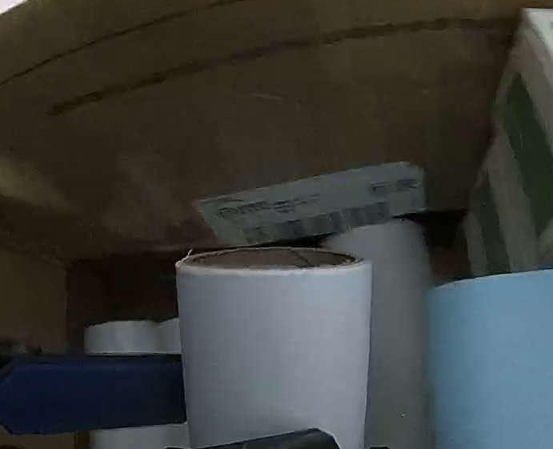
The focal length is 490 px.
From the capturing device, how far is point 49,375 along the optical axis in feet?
0.370

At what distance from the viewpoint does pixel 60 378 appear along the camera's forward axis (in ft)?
0.372

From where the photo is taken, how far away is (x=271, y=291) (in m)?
0.097

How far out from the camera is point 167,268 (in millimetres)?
269

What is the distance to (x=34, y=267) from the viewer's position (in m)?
0.232
